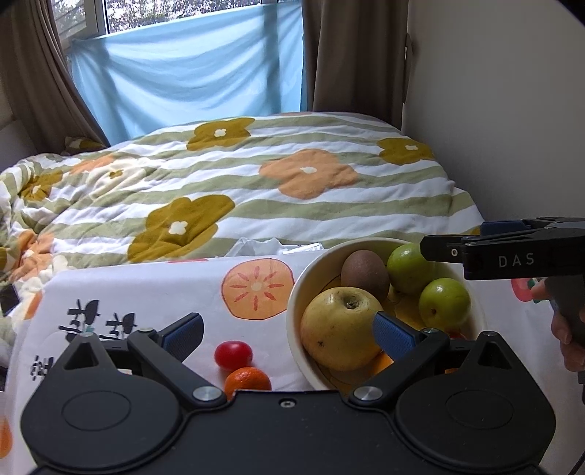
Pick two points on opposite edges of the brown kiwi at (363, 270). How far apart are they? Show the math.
Actual span: about 5.1 cm
Edges: (344, 262), (389, 283)
Span in pixels = sqrt((389 - 344)^2 + (283 - 262)^2) = 50 px
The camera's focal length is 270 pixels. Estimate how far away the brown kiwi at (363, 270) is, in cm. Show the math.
Depth = focal length * actual span / span in pixels = 270 * 5.1 / 50 = 27.5 cm
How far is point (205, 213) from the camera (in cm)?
68.3
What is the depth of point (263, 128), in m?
1.012
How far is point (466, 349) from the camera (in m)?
0.082
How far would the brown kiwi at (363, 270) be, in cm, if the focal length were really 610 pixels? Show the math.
Depth = focal length * actual span / span in pixels = 610 * 5.1 / 50 = 62.2 cm
